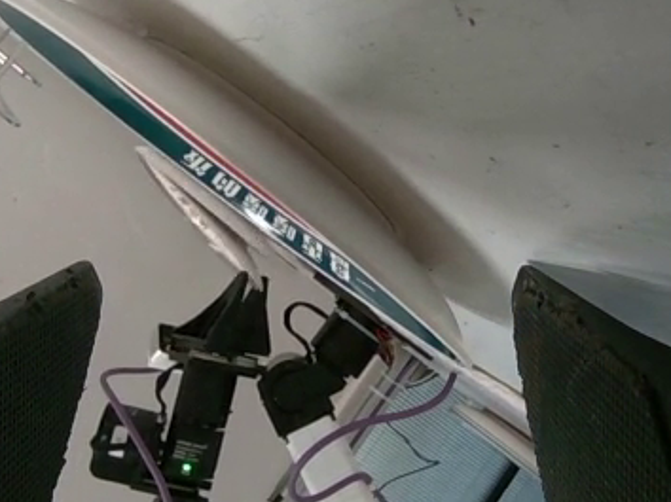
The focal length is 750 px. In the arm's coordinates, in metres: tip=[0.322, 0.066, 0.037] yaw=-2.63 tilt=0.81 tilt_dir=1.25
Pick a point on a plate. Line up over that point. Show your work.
Plate: at (249, 165)
Spot straight below the gripper: (343, 230)
Offset right in the picture: about -0.021 m
Offset up in the picture: about 0.010 m
Picture right, in the arm's axes = (cos(yaw), sin(yaw)) = (cos(-2.63), sin(-2.63)) = (-0.872, -0.490)
Picture up, in the arm's axes = (-sin(yaw), cos(yaw)) = (0.490, -0.872)
Move = offset right * picture right + offset up * picture up = -0.021 * (-0.872, -0.490) + 0.010 * (0.490, -0.872) = (0.023, 0.002) m
New position = tip + move = (0.322, 0.066) + (0.023, 0.002) = (0.345, 0.068) m
Length of the move = sqrt(0.023^2 + 0.002^2) = 0.023 m
Lined up before the move (within 0.02 m)? 0.023 >= 0.02, so no
